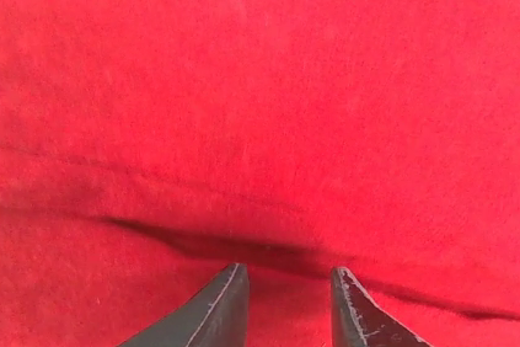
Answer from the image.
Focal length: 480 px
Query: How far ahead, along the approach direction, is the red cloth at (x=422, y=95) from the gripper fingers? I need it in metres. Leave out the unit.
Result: 0.051
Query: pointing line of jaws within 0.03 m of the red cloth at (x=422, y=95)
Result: No.
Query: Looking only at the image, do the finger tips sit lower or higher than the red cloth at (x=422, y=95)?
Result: Lower.
